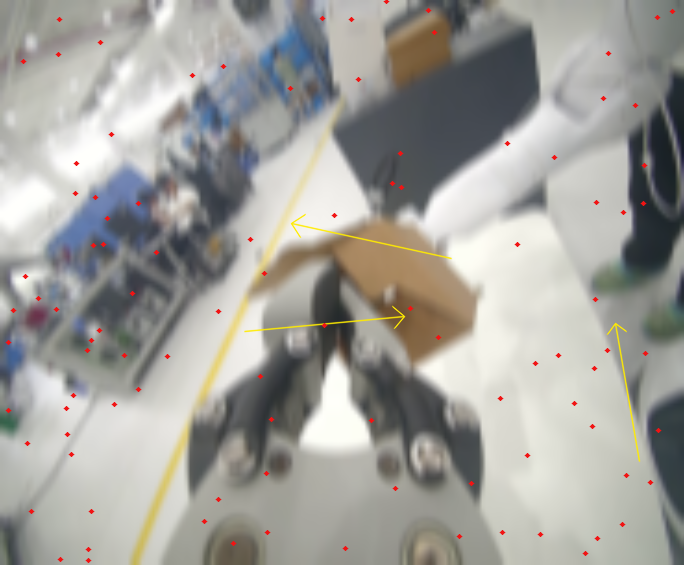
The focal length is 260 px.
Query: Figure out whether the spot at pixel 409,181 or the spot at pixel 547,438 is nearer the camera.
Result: The spot at pixel 547,438, it seems.
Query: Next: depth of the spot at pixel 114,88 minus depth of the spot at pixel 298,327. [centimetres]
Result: 540.2 cm more distance.
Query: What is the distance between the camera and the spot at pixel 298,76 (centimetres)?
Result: 557.2 cm from the camera.
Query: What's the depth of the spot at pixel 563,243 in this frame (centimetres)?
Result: Looks like 118.2 cm.
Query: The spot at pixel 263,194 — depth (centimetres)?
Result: The spot at pixel 263,194 sits about 414.5 cm away.
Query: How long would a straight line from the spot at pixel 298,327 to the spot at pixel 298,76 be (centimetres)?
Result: That's roughly 728.3 cm.
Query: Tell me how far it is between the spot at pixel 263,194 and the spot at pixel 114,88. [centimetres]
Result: Straight line: 531.5 cm.
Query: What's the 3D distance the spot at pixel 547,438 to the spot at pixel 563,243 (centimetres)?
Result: About 124.2 cm.
